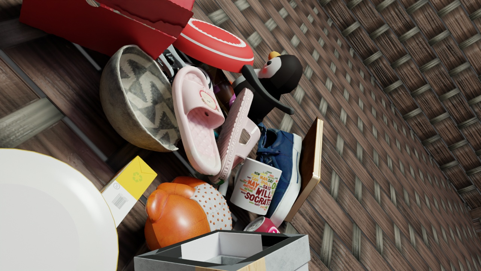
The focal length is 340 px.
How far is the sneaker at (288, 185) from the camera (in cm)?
78.0
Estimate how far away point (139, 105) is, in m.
0.515
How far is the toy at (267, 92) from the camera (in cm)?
86.7
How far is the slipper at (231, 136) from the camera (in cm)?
70.1
